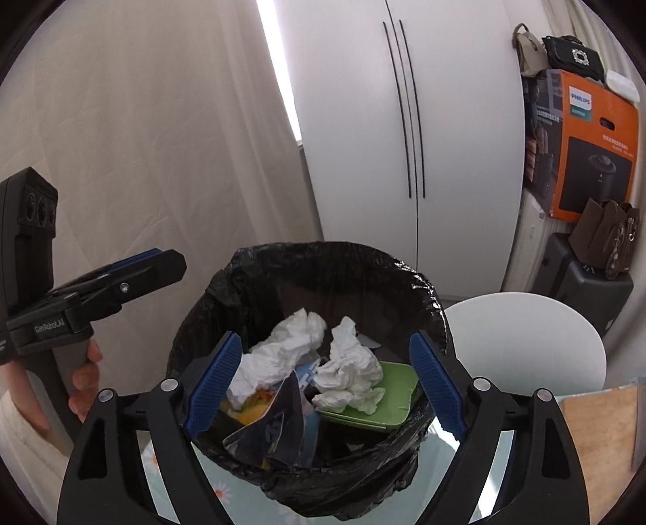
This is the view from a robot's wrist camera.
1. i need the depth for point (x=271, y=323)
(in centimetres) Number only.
30.6
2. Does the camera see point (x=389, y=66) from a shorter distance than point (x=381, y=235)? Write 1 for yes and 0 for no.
1
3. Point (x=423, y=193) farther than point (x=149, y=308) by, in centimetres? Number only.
51.1
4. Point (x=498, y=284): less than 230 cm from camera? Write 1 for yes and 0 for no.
1
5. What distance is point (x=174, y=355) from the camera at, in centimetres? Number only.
18.5
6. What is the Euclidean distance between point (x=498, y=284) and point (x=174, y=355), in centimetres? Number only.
140.4
